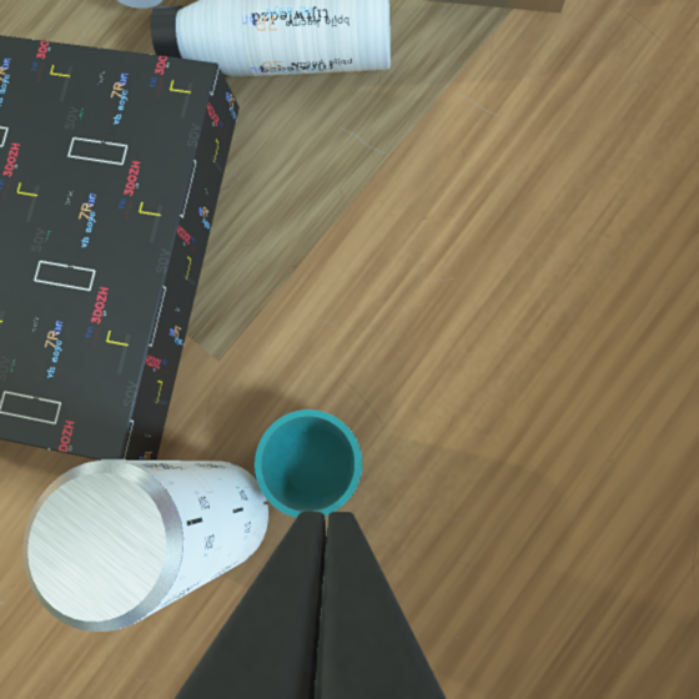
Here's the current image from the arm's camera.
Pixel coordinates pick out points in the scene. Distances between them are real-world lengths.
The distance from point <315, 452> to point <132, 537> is 5in.
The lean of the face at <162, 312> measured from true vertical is 1 degree.
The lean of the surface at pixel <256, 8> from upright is 87 degrees.
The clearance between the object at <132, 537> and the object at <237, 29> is 8in.
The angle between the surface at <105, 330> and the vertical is 90 degrees.
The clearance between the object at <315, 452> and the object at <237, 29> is 7in.
